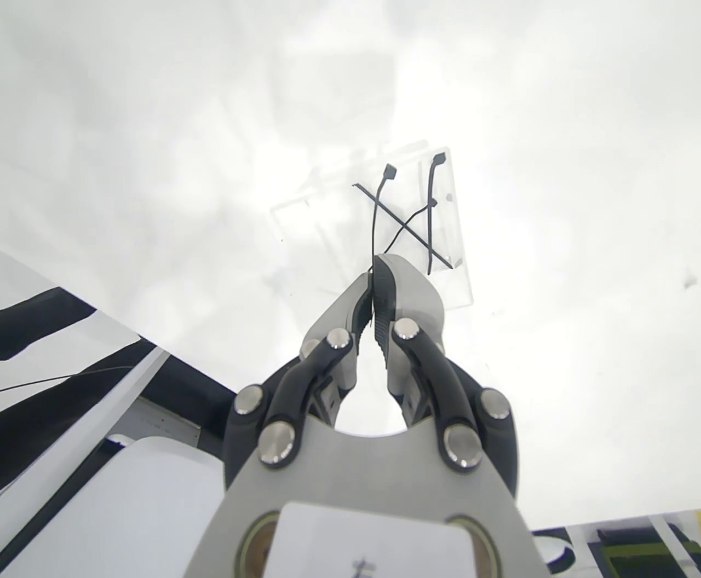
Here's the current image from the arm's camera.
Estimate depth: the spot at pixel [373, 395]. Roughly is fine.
Maybe 27 centimetres.
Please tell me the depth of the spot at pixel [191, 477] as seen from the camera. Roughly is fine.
Depth: 28 centimetres.
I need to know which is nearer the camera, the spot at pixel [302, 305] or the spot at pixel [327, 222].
The spot at pixel [327, 222] sits closer.
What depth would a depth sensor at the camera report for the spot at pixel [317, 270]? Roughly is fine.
About 19 centimetres from the camera.
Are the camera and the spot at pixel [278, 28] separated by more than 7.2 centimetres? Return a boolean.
True
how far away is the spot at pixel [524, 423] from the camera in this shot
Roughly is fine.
Somewhere near 27 centimetres.
